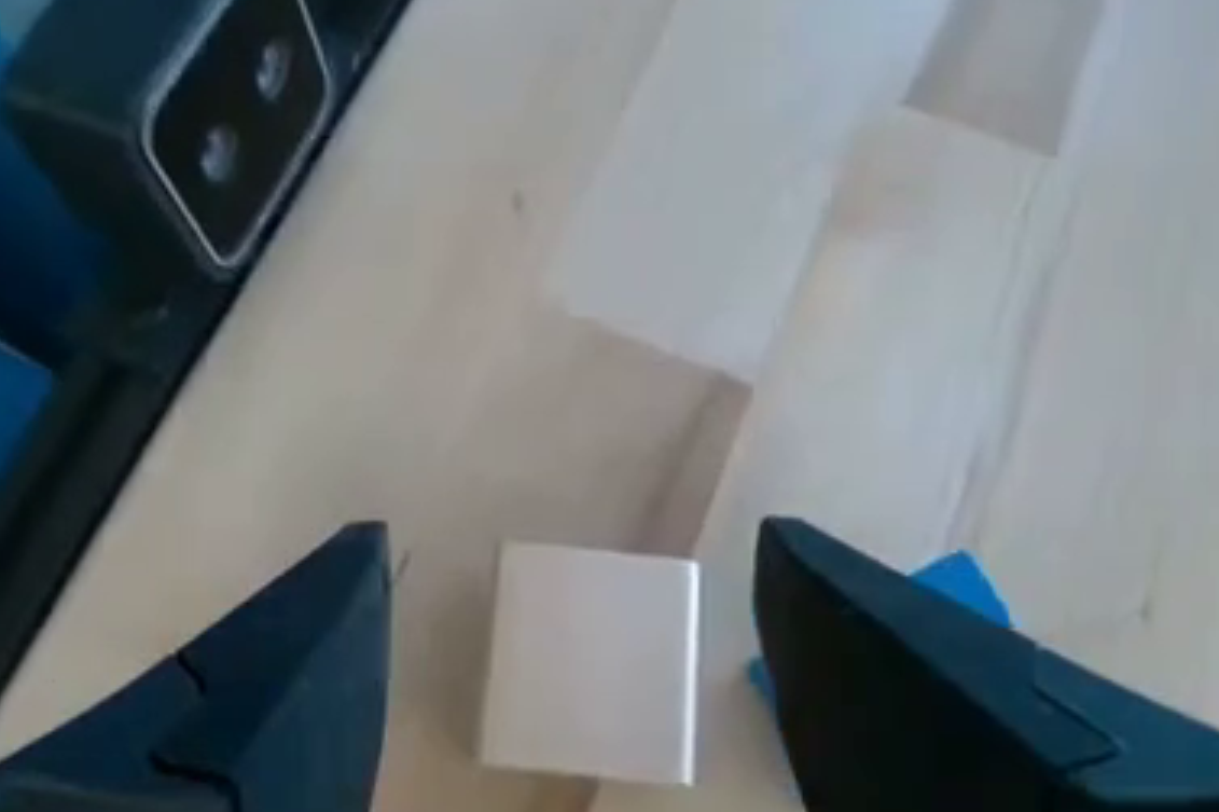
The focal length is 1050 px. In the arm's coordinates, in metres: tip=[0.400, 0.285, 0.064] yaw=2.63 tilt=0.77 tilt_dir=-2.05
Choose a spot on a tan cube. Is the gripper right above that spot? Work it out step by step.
Tan cube: pixel (599, 664)
Spot straight below the gripper: (564, 633)
Error right in the picture ≈ 0.006 m
Error up in the picture ≈ -0.004 m
Picture right, in the arm's axes = (cos(yaw), sin(yaw)) = (cos(2.63), sin(2.63)) = (-0.872, 0.490)
Picture up, in the arm's axes = (-sin(yaw), cos(yaw)) = (-0.490, -0.872)
Move = error right × picture right + error up × picture up = 0.006 × (-0.872, 0.490) + (-0.004) × (-0.490, -0.872) = (-0.003, 0.006) m
New position = tip + move = (0.400, 0.285) + (-0.003, 0.006) = (0.397, 0.291) m
Length of the move = √((-0.003)² + 0.006²) = 0.007 m
Lined up (within 0.02 m)? 0.007 < 0.02, so yes
